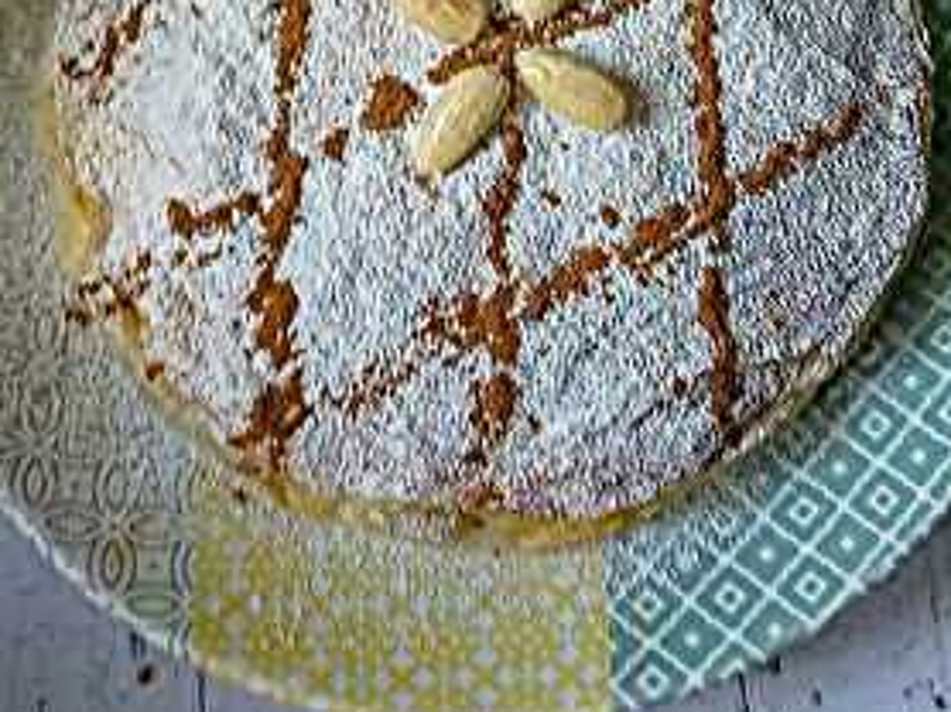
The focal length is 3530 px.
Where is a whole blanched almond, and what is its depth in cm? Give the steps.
Location: (572, 90)
Edge pixels: (518, 59), (624, 118)
Size in the image = √((624 - 518)² + (118 - 59)²) = 121 px
Actual size ≈ 2.5 cm
Distance = focal length · actual size / size in the image = 3530 · 2.5 / 121 = 72.9 cm
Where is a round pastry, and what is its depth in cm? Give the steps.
Location: (487, 107)
Edge pixels: (56, 53), (925, 162)
Size in the image = √((925 - 56)² + (162 - 53)²) = 876 px
Actual size ≈ 18.4 cm
Distance = focal length · actual size / size in the image = 3530 · 18.4 / 876 = 74.1 cm
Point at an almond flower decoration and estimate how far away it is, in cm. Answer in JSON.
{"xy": [518, 53], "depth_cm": 73.9}
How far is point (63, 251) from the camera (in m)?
0.77
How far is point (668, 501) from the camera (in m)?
0.75
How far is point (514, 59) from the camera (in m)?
0.74
